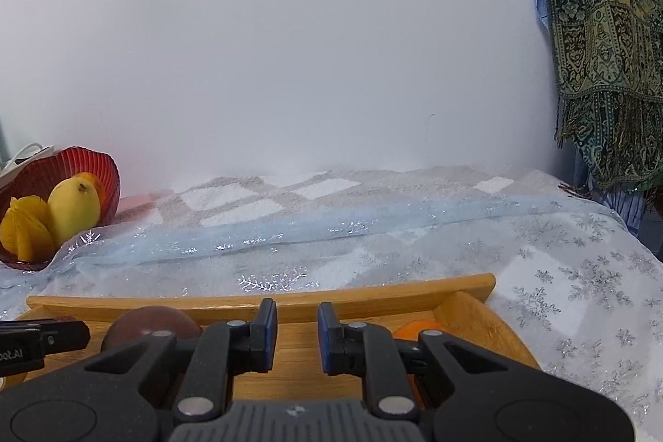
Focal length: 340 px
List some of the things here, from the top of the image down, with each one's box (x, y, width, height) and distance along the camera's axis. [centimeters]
1. yellow pear: [48, 176, 53, 71], 33.5 cm
2. brown round object: [101, 306, 100, 45], 16.2 cm

